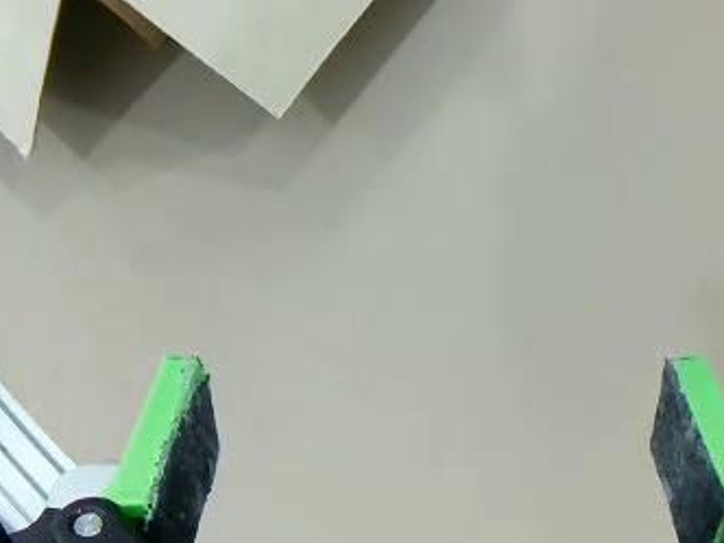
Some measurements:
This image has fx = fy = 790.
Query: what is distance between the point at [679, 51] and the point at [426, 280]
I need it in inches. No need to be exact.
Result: around 7 in
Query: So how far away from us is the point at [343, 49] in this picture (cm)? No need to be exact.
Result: around 45 cm
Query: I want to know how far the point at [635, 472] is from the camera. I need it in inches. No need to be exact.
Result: around 15 in
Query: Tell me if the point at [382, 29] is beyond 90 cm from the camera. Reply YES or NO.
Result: NO
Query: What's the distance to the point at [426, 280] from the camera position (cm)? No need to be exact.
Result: around 42 cm
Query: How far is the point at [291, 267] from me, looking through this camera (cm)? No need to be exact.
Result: around 44 cm
